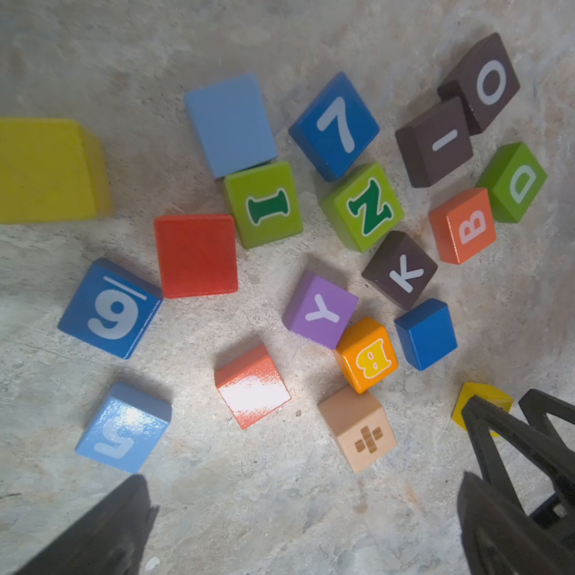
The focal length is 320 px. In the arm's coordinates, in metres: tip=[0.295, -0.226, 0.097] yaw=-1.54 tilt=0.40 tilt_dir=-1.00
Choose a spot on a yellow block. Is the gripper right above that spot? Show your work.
Yellow block: at (39, 158)
Where the gripper would land: (257, 375)
Error right in the image ≈ -0.067 m
Error up in the image ≈ 0.088 m
Image right, in the arm's axes = (cos(yaw), sin(yaw)) = (cos(-1.54), sin(-1.54)) = (0.031, -1.000)
Image up, in the arm's axes = (-sin(yaw), cos(yaw)) = (1.000, 0.031)
Move = error right × image right + error up × image up = -0.067 × (0.031, -1.000) + 0.088 × (1.000, 0.031) = (0.086, 0.070) m
Goal = tip + move = (0.295, -0.226) + (0.086, 0.070) = (0.381, -0.156) m
Length of the move = √(0.086² + 0.070²) = 0.111 m
Lined up (within 0.02 m)? 0.111 ≥ 0.02, so no
